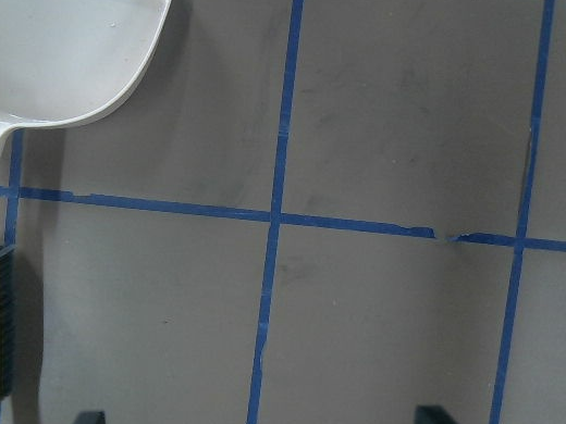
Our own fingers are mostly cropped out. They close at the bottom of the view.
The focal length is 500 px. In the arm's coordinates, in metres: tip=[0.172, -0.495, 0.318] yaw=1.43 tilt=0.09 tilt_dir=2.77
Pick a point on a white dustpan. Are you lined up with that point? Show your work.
White dustpan: pixel (11, 51)
Spot straight below the gripper: (227, 298)
Error right in the picture ~ -0.194 m
Error up in the picture ~ 0.229 m
Picture right, in the arm's axes = (cos(yaw), sin(yaw)) = (cos(1.43), sin(1.43)) = (0.140, 0.990)
Picture up, in the arm's axes = (-sin(yaw), cos(yaw)) = (-0.990, 0.140)
Move = error right * picture right + error up * picture up = -0.194 * (0.140, 0.990) + 0.229 * (-0.990, 0.140) = (-0.254, -0.160) m
New position = tip + move = (0.172, -0.495) + (-0.254, -0.160) = (-0.082, -0.655) m
Distance to move = sqrt((-0.254)**2 + (-0.160)**2) = 0.300 m
Lined up (within 0.02 m)? 0.300 >= 0.02, so no
